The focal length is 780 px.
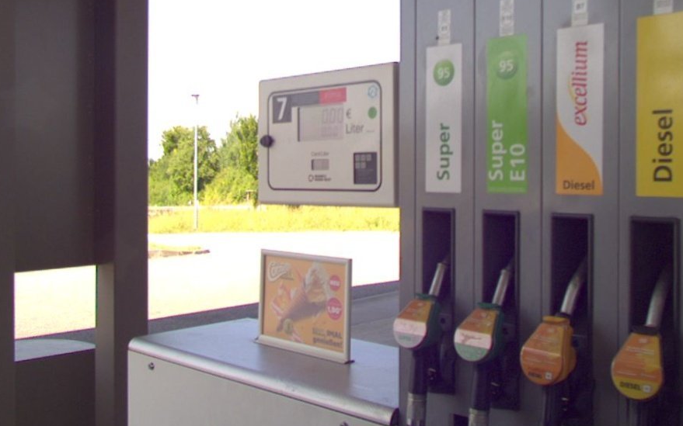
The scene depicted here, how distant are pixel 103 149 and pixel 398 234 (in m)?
19.5

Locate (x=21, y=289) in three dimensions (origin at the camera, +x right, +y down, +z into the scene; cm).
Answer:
(-456, 105, 1087)

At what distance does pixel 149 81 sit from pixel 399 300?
21.1 ft

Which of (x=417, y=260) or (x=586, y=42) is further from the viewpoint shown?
(x=417, y=260)

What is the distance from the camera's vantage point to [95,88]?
3.77 meters

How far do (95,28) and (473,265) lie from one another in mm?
11071

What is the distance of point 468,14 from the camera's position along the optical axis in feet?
5.36

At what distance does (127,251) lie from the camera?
3756 millimetres

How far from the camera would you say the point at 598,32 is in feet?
5.34

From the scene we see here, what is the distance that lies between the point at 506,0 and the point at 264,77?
0.66 metres

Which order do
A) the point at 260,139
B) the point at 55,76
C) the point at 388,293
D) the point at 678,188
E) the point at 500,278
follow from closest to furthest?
1. the point at 678,188
2. the point at 260,139
3. the point at 55,76
4. the point at 388,293
5. the point at 500,278

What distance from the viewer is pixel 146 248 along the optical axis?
3819 millimetres

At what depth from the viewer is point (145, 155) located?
3779 mm

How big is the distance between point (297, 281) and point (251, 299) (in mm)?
1845

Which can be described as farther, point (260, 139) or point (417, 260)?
point (417, 260)

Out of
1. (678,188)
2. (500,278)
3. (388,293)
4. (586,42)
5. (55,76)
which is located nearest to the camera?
(678,188)

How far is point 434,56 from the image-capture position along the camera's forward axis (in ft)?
6.07

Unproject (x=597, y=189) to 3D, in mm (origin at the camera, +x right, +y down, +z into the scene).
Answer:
(455, -42, 1404)

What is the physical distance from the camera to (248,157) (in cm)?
210

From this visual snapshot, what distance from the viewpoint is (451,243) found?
64.7 ft

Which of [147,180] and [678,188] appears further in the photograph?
[147,180]

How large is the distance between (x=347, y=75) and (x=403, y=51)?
0.59 ft

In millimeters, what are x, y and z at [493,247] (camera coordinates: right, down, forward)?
(3451, 752, 17984)
